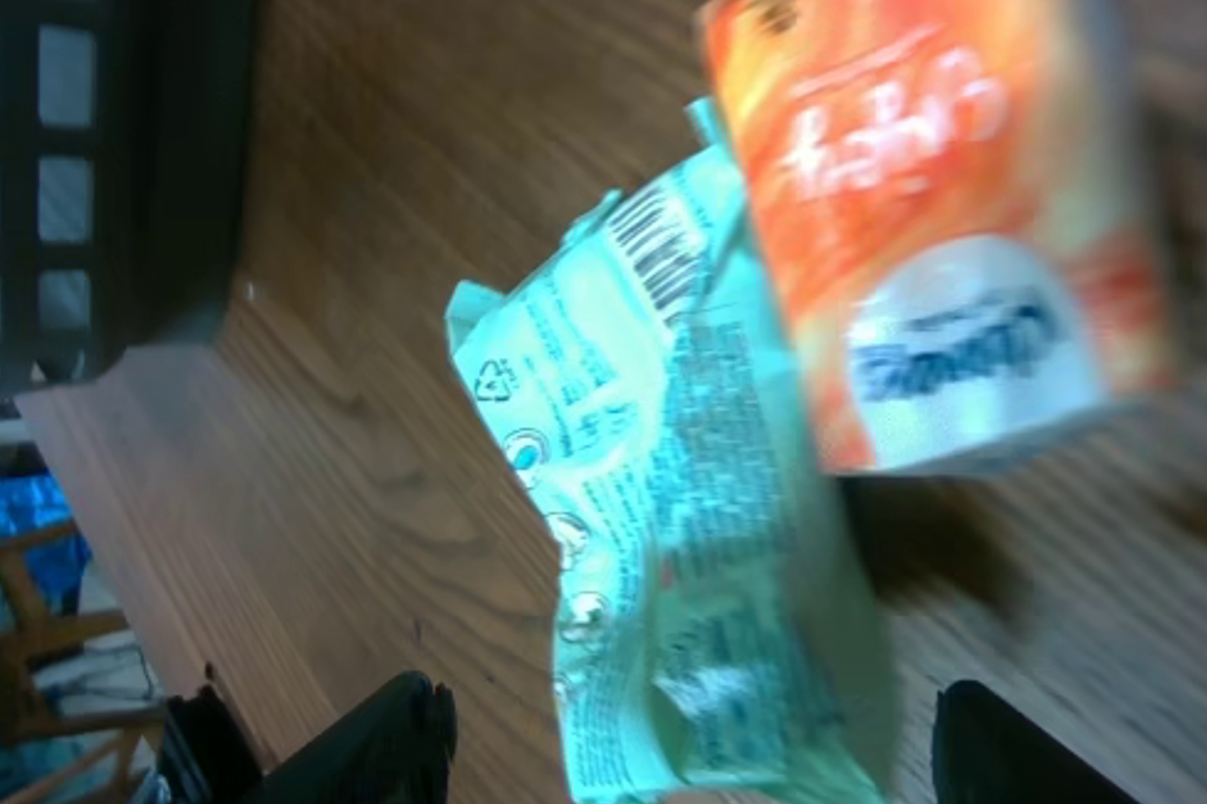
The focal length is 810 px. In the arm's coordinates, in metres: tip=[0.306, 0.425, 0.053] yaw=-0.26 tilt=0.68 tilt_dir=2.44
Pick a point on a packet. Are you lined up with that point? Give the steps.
Packet: pixel (928, 110)
Where the gripper would land, going straight down: (838, 630)
Gap right in the image ≈ 0.012 m
Gap up in the image ≈ 0.073 m
Image right, in the arm's axes = (cos(yaw), sin(yaw)) = (cos(-0.26), sin(-0.26)) = (0.966, -0.257)
Image up, in the arm's axes = (-sin(yaw), cos(yaw)) = (0.257, 0.966)
Move = gap right × image right + gap up × image up = 0.012 × (0.966, -0.257) + 0.073 × (0.257, 0.966) = (0.030, 0.067) m
Target = tip + move = (0.306, 0.425) + (0.030, 0.067) = (0.336, 0.492) m
Length of the move = √(0.030² + 0.067²) = 0.073 m
Lined up (within 0.02 m)? 0.073 ≥ 0.02, so no
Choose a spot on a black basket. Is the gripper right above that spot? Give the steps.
Black basket: pixel (87, 72)
Where the gripper would land, going straight down: (838, 630)
Gap right in the image ≈ -0.235 m
Gap up in the image ≈ 0.112 m
Image right, in the arm's axes = (cos(yaw), sin(yaw)) = (cos(-0.26), sin(-0.26)) = (0.966, -0.257)
Image up, in the arm's axes = (-sin(yaw), cos(yaw)) = (0.257, 0.966)
Move = gap right × image right + gap up × image up = -0.235 × (0.966, -0.257) + 0.112 × (0.257, 0.966) = (-0.198, 0.169) m
Target = tip + move = (0.306, 0.425) + (-0.198, 0.169) = (0.108, 0.594) m
Length of the move = √((-0.198)² + 0.169²) = 0.260 m
Lined up (within 0.02 m)? 0.260 ≥ 0.02, so no
